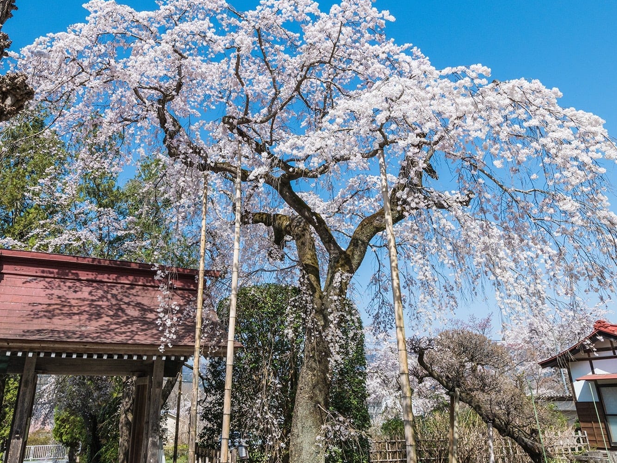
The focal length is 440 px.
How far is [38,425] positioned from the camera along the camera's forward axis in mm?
20475

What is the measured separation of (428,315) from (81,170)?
26.2 feet

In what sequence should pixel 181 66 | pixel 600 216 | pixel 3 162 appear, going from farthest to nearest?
pixel 3 162, pixel 181 66, pixel 600 216

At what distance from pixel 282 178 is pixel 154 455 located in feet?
17.2

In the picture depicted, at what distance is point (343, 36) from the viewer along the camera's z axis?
744cm

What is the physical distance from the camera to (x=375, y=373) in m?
11.5

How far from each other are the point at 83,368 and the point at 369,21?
7929mm

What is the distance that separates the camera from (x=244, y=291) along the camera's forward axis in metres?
9.57

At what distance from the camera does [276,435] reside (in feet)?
26.3

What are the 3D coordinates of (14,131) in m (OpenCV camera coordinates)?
(-8.04, -2.74, 11.24)

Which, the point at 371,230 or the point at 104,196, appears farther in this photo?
the point at 104,196

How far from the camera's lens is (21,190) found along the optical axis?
1178 cm

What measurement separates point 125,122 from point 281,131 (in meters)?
3.06

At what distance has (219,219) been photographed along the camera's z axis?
9711 mm

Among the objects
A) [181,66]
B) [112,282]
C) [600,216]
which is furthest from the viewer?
[112,282]

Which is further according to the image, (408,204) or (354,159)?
(408,204)

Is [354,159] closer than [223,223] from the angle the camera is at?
Yes

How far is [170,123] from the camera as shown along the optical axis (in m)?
7.73

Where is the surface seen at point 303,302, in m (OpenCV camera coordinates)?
(-0.11, 1.39, 8.72)

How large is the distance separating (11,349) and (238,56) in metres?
5.82

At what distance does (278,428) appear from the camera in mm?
8383

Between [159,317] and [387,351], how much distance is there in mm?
6677

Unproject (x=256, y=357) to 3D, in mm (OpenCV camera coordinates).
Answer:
(-1097, 2653, 9212)
